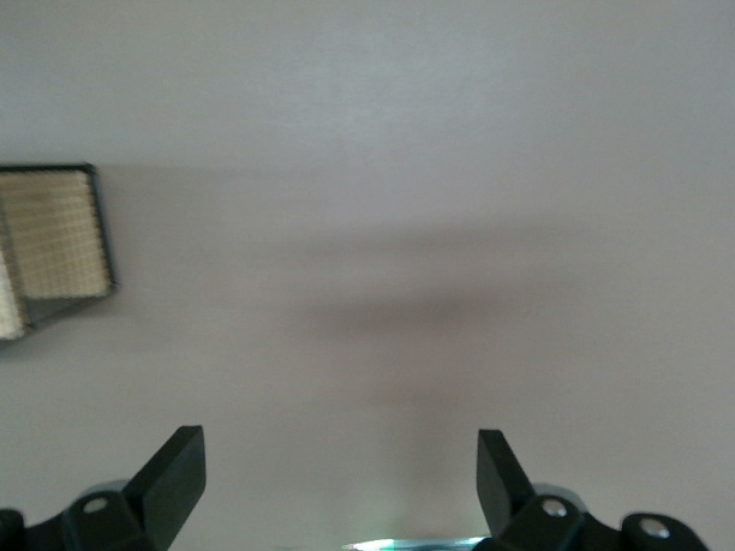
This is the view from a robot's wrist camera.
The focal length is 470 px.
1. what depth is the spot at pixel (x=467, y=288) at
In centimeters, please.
It's about 56.2 cm away.
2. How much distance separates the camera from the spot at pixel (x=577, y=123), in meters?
It's roughly 0.506 m from the lens.
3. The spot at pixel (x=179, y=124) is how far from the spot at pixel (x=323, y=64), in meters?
About 0.179 m apart.
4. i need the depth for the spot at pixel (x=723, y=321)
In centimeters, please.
The spot at pixel (x=723, y=321) sits about 55.3 cm away.
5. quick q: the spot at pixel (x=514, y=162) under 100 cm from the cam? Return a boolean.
true
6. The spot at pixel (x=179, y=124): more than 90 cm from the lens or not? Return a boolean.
false
